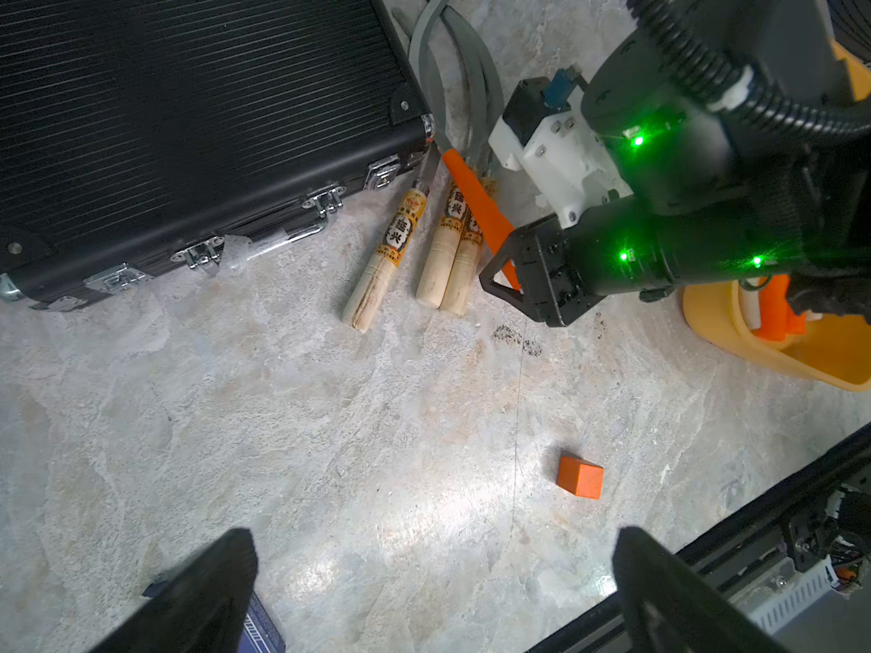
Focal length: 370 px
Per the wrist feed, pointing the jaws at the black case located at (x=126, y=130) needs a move up.
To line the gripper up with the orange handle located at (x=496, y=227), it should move 5.4 centimetres right and 2.2 centimetres up.
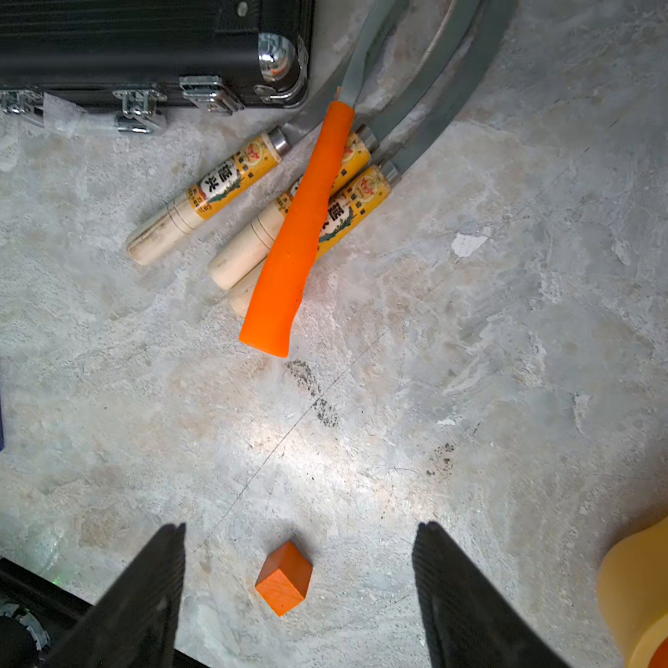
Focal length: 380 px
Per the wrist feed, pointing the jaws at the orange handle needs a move up.
